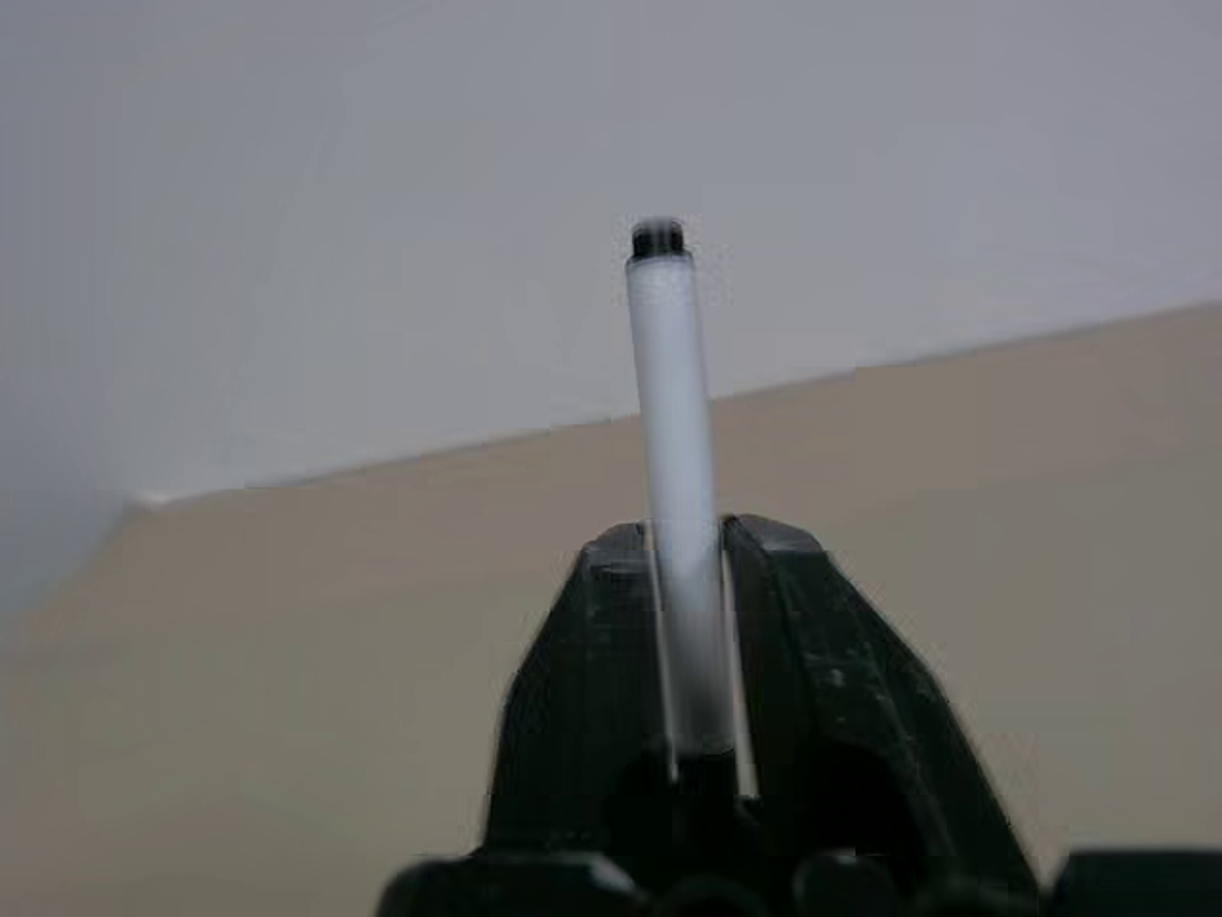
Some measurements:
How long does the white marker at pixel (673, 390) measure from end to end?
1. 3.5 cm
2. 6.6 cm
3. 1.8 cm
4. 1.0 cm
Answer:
2
